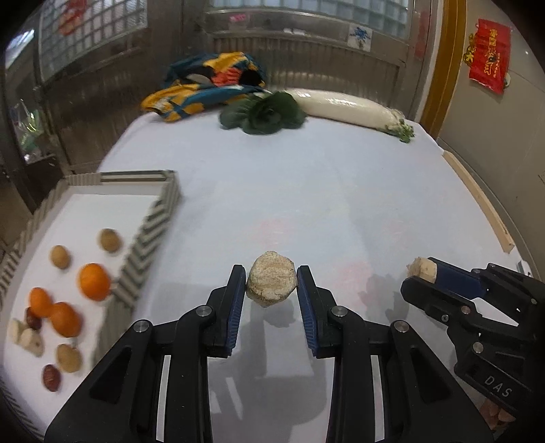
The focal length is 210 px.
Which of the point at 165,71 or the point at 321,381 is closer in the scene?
the point at 321,381

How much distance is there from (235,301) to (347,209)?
0.186 metres

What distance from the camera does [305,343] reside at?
0.134m

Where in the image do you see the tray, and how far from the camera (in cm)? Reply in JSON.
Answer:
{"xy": [150, 232], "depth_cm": 16.4}

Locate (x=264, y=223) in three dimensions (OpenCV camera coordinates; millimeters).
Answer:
(-5, 1, 211)

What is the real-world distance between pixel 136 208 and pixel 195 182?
0.083m

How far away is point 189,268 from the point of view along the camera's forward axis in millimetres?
172

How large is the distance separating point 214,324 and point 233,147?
290 mm

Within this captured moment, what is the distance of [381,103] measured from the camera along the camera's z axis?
0.572m

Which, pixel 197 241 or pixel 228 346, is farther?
pixel 197 241

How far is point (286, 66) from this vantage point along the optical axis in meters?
0.508

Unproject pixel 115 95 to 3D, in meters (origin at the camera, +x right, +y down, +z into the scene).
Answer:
(-0.561, -0.463, 0.498)

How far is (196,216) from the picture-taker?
0.697 feet

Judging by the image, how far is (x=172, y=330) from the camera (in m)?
0.069

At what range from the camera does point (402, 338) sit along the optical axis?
0.058 meters

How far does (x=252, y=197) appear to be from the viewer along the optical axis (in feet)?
0.778

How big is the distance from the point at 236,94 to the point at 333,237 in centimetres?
41.1

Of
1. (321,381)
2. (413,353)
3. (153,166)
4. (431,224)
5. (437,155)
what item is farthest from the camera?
(437,155)
